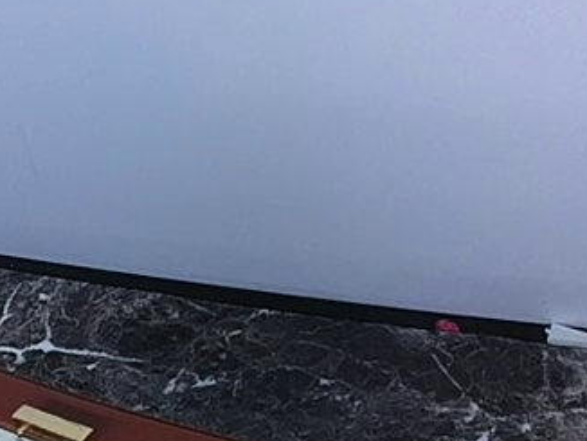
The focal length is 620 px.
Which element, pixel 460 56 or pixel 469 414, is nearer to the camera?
pixel 460 56

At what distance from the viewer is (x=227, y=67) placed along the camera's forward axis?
443mm

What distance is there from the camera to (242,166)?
49.7 cm

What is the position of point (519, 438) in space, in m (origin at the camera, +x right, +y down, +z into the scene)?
(0.169, 0.158, 0.416)

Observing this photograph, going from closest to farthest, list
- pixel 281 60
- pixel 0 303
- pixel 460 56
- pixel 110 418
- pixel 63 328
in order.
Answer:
pixel 110 418 → pixel 460 56 → pixel 281 60 → pixel 63 328 → pixel 0 303

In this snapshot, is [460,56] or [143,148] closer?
[460,56]

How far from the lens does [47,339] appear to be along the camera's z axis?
1.741 ft

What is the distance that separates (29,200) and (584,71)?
0.516 meters

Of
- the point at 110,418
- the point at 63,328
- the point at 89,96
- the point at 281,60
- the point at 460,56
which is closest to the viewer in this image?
the point at 110,418

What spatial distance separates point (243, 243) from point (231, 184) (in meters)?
0.065

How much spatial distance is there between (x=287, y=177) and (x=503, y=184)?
0.169 meters

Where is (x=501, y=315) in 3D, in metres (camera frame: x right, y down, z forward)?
(0.186, 0.083, 0.526)

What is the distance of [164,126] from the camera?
0.489m

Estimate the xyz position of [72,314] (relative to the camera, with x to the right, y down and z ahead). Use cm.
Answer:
(-20.8, 8.8, 55.3)

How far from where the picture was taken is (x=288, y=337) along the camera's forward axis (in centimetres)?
51.2

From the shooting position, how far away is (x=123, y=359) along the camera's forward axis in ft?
1.666

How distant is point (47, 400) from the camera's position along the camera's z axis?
213mm

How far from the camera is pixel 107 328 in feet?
1.761

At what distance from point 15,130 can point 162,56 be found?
18.6 cm

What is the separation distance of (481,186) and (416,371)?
0.500ft

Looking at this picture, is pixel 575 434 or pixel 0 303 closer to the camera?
pixel 575 434

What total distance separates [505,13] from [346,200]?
0.643 feet

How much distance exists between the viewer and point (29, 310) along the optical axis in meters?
0.561
